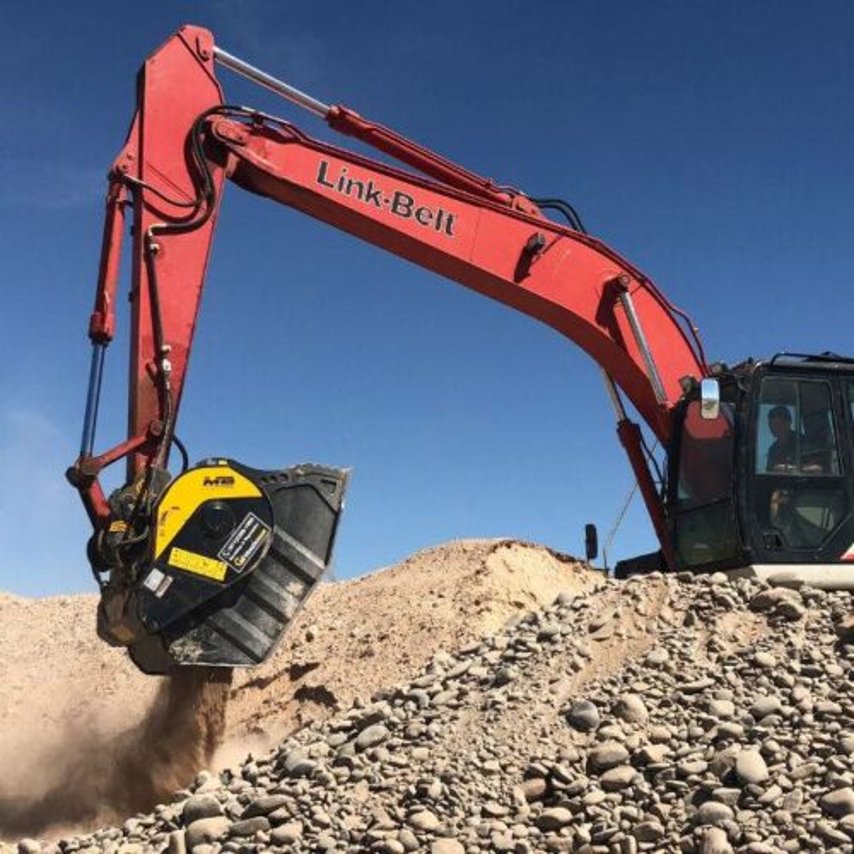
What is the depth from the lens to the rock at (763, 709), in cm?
665.6
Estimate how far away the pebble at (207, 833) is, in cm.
663.7
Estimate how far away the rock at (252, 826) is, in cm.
649.4
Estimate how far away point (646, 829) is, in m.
5.785
